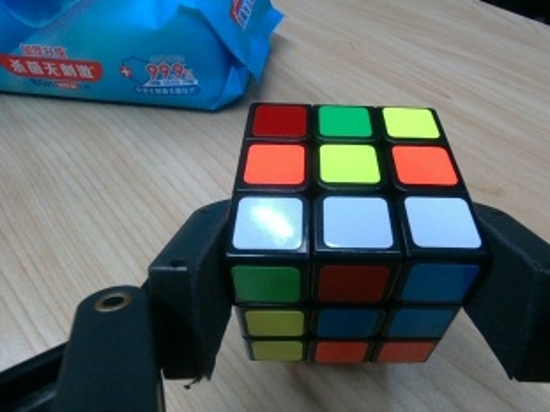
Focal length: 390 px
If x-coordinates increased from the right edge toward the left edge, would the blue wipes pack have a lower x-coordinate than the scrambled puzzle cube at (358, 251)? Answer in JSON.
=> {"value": "no"}
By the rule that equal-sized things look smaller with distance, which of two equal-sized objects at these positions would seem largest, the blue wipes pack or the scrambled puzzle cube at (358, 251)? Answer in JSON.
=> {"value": "the scrambled puzzle cube"}
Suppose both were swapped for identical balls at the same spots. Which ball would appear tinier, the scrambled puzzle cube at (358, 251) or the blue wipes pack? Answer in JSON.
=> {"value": "the blue wipes pack"}
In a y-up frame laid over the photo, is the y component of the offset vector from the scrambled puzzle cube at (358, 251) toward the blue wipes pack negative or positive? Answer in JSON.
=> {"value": "positive"}
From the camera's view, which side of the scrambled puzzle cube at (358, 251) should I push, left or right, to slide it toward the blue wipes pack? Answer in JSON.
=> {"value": "right"}
